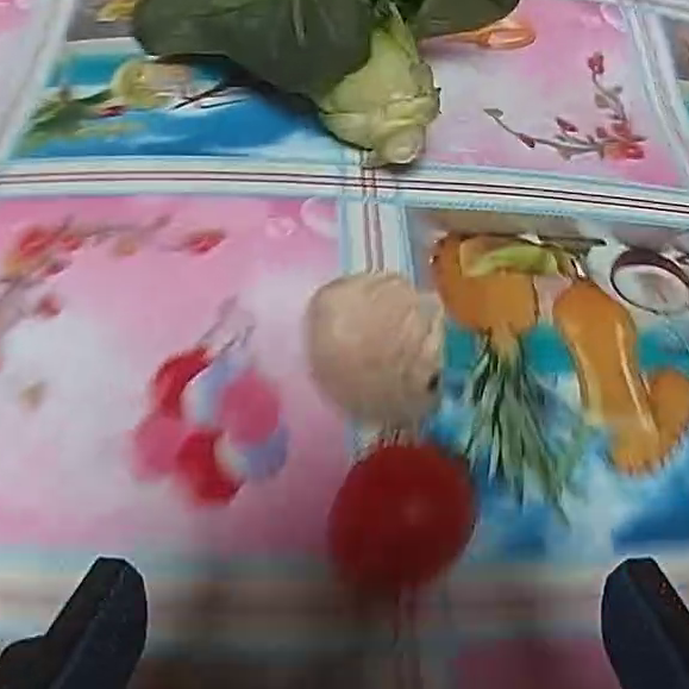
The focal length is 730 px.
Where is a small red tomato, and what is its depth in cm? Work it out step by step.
Position in the image: (405, 501)
Edge pixels: (329, 519), (475, 519)
Size in pixels = 475 - 329 = 146 px
Actual size ≈ 3.1 cm
Distance = focal length * actual size / size in pixels = 730 * 3.1 / 146 = 15.5 cm
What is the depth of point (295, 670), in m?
0.15
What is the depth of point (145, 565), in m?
0.16
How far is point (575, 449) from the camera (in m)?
0.19
